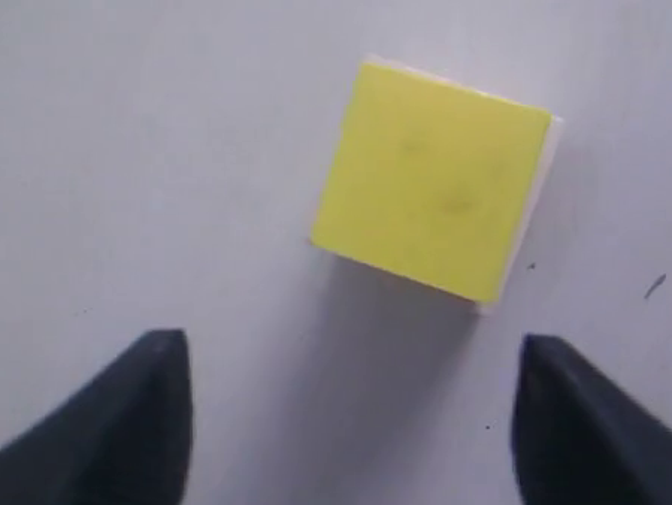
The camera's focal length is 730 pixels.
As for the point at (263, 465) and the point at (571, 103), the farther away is the point at (263, 465).
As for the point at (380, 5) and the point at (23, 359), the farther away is the point at (23, 359).
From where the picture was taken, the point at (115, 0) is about thirty-eight centimetres away.
